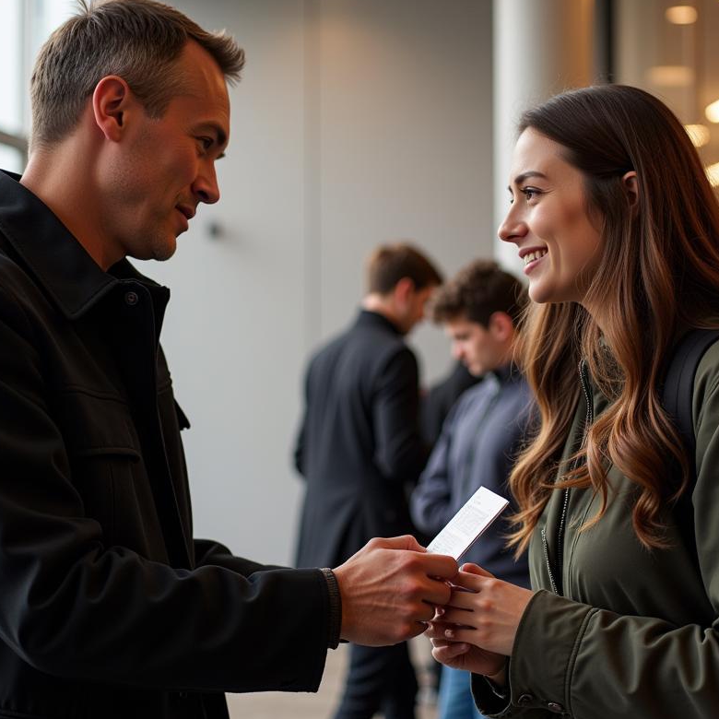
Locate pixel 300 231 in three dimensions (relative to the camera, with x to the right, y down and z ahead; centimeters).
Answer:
(-43, -93, 829)

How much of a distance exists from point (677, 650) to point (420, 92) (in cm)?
729

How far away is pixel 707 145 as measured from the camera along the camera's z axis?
6246mm

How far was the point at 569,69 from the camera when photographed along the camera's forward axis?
18.8 feet

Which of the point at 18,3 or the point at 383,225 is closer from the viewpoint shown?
the point at 18,3

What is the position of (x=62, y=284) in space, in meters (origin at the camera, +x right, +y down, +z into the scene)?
(-0.41, -0.10, 1.55)

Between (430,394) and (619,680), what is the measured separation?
13.5ft

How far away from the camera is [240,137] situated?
326 inches

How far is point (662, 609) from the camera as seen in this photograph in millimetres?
1504

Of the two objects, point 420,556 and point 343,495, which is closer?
point 420,556

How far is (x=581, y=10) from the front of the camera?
579 centimetres

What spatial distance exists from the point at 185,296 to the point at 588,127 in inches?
262

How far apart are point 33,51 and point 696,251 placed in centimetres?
645

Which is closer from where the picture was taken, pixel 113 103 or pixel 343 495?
pixel 113 103

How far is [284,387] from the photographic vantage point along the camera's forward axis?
8199 mm

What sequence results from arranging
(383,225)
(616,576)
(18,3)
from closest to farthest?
(616,576)
(18,3)
(383,225)

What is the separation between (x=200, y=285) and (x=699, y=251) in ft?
22.1

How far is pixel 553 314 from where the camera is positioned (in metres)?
2.00

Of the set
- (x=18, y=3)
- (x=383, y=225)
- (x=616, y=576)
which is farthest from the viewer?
(x=383, y=225)

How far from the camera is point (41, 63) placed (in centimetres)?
171

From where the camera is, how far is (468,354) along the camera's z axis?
3.55m

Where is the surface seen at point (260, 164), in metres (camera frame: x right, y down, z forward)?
(-0.73, -1.43, 8.31)

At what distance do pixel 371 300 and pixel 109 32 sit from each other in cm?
288
